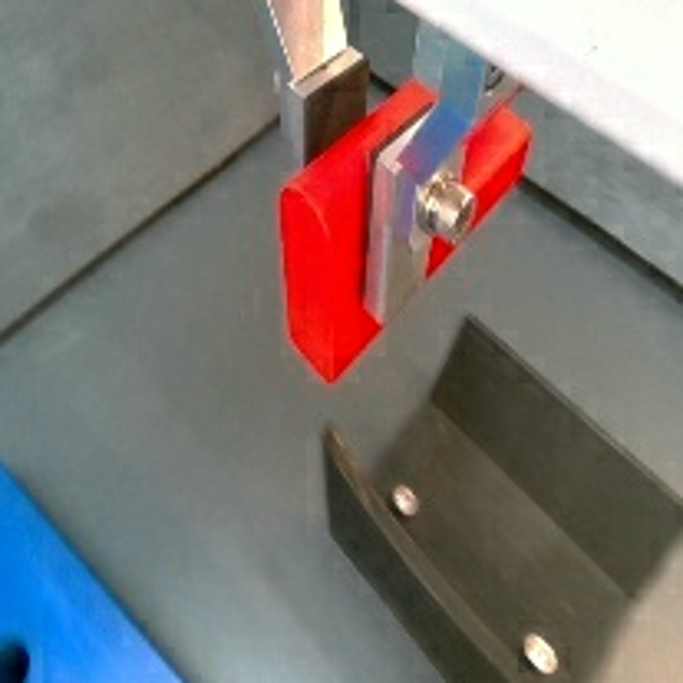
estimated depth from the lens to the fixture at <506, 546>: 24.4 cm
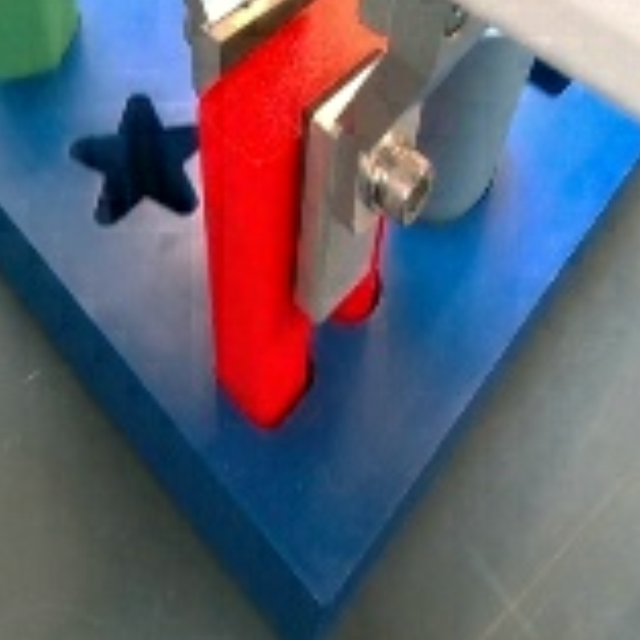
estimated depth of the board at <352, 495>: 16.0 cm
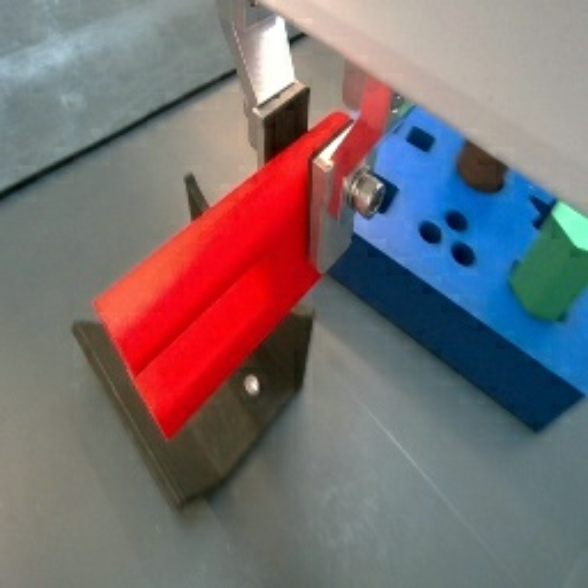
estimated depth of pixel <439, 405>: 26.6 cm
